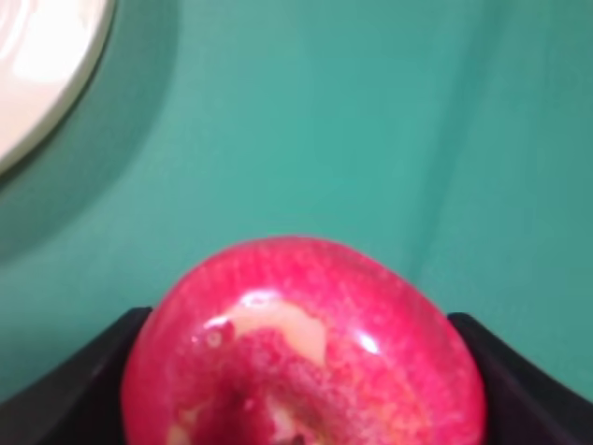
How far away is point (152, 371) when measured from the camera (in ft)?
0.276

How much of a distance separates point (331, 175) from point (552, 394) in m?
0.098

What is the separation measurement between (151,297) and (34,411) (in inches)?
3.33

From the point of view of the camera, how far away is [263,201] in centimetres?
16.2

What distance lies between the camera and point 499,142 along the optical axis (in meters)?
0.162

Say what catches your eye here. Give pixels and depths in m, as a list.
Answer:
- plate (36, 68): 0.162 m
- apple (303, 350): 0.080 m

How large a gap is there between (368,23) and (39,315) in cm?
15.5

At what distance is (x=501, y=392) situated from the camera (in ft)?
0.298

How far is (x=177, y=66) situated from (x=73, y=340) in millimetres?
103

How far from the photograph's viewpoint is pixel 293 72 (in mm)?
167

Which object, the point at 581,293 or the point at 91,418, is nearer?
the point at 91,418

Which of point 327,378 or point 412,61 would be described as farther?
point 412,61

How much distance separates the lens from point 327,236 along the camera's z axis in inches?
6.27

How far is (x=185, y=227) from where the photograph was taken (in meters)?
0.161

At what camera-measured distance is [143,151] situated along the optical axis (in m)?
0.165

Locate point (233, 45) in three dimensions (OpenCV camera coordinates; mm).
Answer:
(-23, -65, 170)

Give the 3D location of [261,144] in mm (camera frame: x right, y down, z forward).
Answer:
(-13, -28, 164)
